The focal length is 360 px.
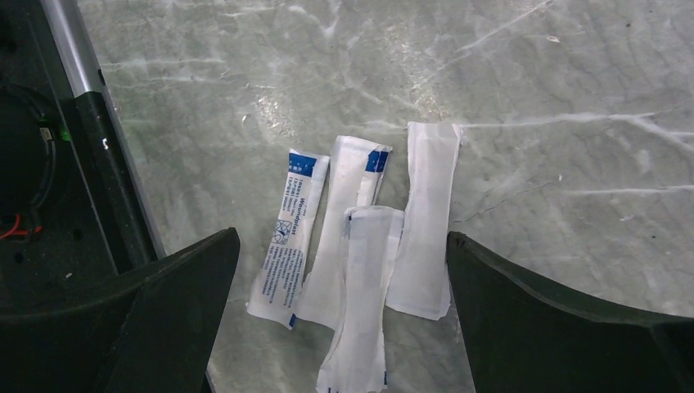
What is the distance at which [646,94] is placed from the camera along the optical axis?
0.446 feet

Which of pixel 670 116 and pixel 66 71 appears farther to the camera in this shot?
pixel 66 71

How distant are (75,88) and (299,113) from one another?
0.402ft

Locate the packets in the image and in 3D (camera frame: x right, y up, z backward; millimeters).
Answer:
(361, 254), at (3, -26, -154)

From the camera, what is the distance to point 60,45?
182 mm

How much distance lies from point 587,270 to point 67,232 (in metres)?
0.25

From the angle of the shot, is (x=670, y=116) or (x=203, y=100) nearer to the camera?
(x=670, y=116)

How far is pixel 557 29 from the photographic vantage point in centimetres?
14.0

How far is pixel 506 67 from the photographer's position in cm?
14.5

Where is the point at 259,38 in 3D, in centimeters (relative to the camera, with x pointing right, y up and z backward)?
(-4.4, 7.3, -16.5)

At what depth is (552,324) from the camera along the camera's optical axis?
0.07 metres

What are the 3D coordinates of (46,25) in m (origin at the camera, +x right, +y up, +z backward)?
(-0.159, 0.087, -0.182)

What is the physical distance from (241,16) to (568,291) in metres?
0.17

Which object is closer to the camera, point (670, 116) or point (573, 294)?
point (573, 294)

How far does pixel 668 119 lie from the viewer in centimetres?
13.5

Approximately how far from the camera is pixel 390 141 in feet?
0.51

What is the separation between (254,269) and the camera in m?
0.17
